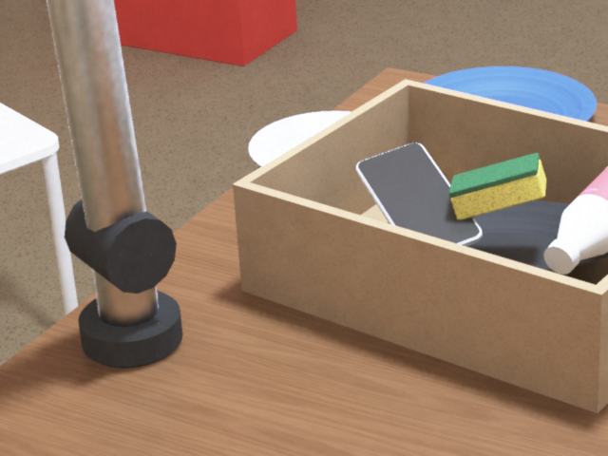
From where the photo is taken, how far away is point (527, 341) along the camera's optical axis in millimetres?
1406

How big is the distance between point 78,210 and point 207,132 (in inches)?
104.21

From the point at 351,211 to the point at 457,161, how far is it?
0.433 feet

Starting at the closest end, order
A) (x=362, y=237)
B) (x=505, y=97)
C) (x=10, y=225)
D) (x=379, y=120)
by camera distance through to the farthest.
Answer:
(x=362, y=237) < (x=379, y=120) < (x=505, y=97) < (x=10, y=225)

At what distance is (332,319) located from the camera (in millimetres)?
1548

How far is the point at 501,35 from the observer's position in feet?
15.081

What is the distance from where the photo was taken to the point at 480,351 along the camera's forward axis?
144.6 centimetres

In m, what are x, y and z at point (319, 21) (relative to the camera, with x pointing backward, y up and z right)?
(-4.779, 0.618, 0.047)

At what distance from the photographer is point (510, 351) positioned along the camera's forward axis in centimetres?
142.3

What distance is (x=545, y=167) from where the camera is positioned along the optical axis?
1.679 m

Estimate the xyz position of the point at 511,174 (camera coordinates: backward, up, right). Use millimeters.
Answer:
(-1518, 51, 197)

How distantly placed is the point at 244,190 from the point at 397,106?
0.877 feet

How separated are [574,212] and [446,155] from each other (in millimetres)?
308

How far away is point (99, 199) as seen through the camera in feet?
4.697

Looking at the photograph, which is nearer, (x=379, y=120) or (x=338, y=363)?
(x=338, y=363)

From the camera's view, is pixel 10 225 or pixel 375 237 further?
pixel 10 225

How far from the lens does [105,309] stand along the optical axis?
149.4 cm

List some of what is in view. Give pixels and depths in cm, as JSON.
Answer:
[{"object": "phone", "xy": [415, 195], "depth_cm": 157.0}]
